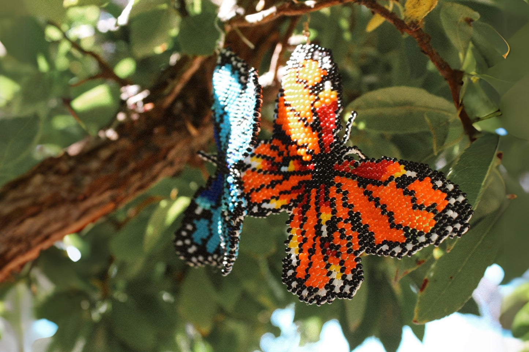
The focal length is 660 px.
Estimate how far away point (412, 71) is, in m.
0.261
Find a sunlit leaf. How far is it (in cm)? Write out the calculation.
Position in the image: (459, 268)
Edge pixels: (422, 322), (503, 193)
Size in pixels = sqrt((503 - 422)^2 + (322 - 193)^2) = 152 px
Physical size: about 5.1 cm
Distance = focal length * physical size / size in pixels = 660 * 5.1 / 152 = 22.1 cm
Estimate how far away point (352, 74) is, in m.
0.353
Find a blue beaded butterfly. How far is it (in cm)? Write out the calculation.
Position in the image: (223, 187)
Edge pixels: (204, 265), (242, 60)
Size in pixels = sqrt((242 - 204)^2 + (265 - 60)^2) = 208 px
Physical size: about 7.2 cm
Distance = focal length * physical size / size in pixels = 660 * 7.2 / 208 = 22.8 cm
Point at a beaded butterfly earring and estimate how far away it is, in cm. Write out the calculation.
Position in the image: (340, 189)
Edge pixels: (279, 94), (397, 257)
Size in pixels = sqrt((397 - 279)^2 + (257 - 94)^2) = 201 px
Physical size: about 6.1 cm
Distance = focal length * physical size / size in pixels = 660 * 6.1 / 201 = 20.0 cm
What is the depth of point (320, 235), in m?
0.198
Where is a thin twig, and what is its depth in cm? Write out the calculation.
Position in the image: (97, 58)
Edge pixels: (47, 22), (130, 84)
Size in pixels = sqrt((130 - 47)^2 + (84 - 22)^2) = 104 px
Physical size: about 4.8 cm
Distance = focal length * physical size / size in pixels = 660 * 4.8 / 104 = 30.5 cm
